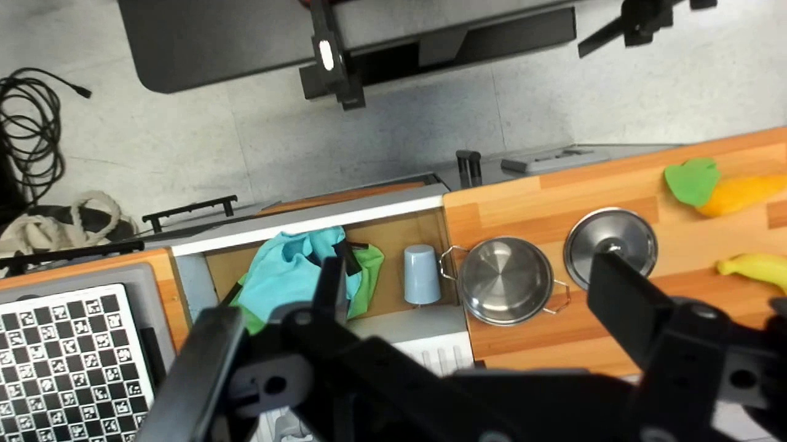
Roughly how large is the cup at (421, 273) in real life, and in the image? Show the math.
Actual size ≈ 7.6 cm
Opposite edges: (421, 244), (422, 304)
Size in pixels = √((422 − 421)² + (304 − 244)²) = 60 px
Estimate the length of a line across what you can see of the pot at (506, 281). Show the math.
Actual size ≈ 9.5 cm
Opposite edges: (496, 237), (512, 325)
Size in pixels = √((512 − 496)² + (325 − 237)²) = 89 px
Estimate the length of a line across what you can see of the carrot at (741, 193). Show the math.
Actual size ≈ 2.9 cm
Opposite edges: (736, 178), (746, 207)
Size in pixels = √((746 − 736)² + (207 − 178)²) = 31 px
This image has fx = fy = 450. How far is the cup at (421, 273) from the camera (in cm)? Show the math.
Depth = focal length × actual size / size in pixels = 450 × 7.6 / 60 = 57.0 cm
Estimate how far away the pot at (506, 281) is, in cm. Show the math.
Depth = focal length × actual size / size in pixels = 450 × 9.5 / 89 = 48.0 cm
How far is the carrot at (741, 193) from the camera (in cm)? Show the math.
Depth = focal length × actual size / size in pixels = 450 × 2.9 / 31 = 42.1 cm
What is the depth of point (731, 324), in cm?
11.4
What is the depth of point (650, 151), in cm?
48.0
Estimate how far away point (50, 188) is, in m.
1.173
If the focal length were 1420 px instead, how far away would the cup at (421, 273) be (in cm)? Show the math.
Depth = focal length × actual size / size in pixels = 1420 × 7.6 / 60 = 179.9 cm
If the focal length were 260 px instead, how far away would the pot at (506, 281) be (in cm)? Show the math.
Depth = focal length × actual size / size in pixels = 260 × 9.5 / 89 = 27.8 cm
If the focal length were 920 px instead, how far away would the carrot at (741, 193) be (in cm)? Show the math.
Depth = focal length × actual size / size in pixels = 920 × 2.9 / 31 = 86.1 cm
